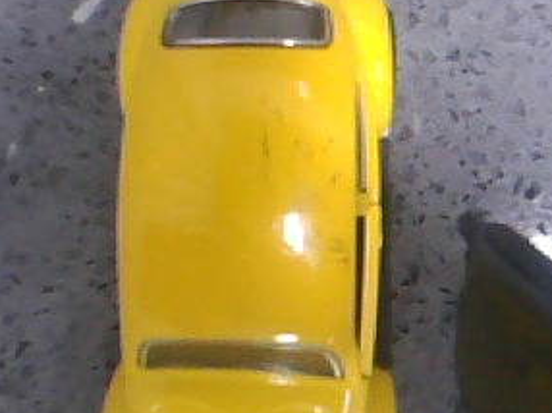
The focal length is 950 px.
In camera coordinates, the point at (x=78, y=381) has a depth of 19 cm.
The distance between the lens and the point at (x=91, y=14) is 19 cm.
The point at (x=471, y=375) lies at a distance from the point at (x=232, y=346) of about 3 cm.
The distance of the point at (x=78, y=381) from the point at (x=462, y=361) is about 9 cm.
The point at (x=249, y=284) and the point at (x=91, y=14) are 9 cm apart.
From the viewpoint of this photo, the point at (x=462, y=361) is 12 cm away.
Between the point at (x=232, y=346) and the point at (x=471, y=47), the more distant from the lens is the point at (x=471, y=47).
